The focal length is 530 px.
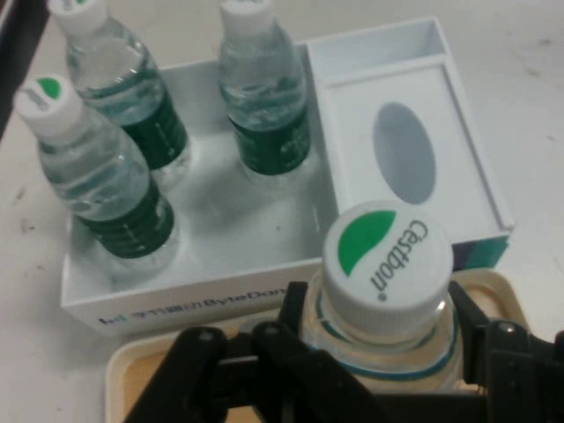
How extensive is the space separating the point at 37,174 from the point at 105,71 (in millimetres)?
195

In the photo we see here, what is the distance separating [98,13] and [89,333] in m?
0.240

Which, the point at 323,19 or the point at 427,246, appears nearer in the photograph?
the point at 427,246

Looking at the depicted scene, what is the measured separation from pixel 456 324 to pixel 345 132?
0.835 feet

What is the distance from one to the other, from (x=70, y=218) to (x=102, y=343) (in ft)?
0.343

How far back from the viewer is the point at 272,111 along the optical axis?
365mm

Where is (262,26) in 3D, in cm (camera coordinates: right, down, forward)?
(-1.2, -10.8, 31.4)

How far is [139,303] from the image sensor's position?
367 millimetres

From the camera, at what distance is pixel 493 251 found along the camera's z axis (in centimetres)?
36.8

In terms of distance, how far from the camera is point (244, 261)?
0.433m

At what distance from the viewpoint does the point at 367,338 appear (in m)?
0.143

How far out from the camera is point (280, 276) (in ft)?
1.176

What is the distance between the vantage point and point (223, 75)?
351 millimetres

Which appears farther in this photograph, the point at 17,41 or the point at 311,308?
the point at 17,41

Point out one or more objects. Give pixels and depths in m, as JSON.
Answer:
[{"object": "white cap", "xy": [385, 263], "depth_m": 0.136}]

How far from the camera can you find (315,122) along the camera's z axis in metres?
0.435

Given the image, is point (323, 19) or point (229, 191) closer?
point (229, 191)

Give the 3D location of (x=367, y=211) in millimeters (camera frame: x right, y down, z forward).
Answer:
(23, 0, 145)
